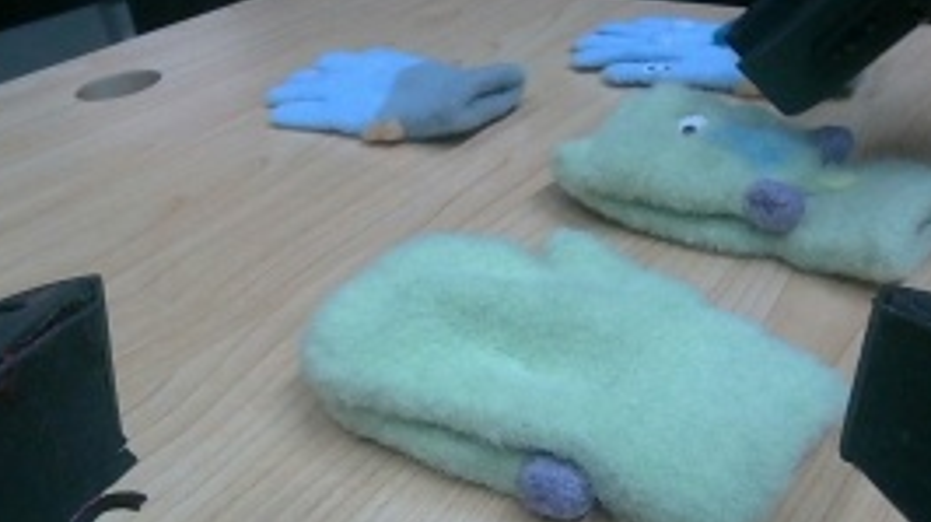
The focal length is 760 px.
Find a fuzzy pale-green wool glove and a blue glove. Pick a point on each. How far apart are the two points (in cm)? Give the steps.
Fuzzy pale-green wool glove: pixel (547, 369), depth: about 17.2 cm
Blue glove: pixel (379, 96), depth: about 34.8 cm
Offset in the image plane: about 11.4 cm
Depth offset = 34.8 - 17.2 = 17.6 cm
Straight-line distance = sqrt(offset in the image plane^2 + depth offset^2) = sqrt(11.4^2 + 17.6^2) = 21.0 cm
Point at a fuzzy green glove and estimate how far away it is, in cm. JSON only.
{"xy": [736, 183], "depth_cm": 22.4}
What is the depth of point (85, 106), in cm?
41.6
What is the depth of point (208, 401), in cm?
20.2
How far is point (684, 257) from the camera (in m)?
0.232
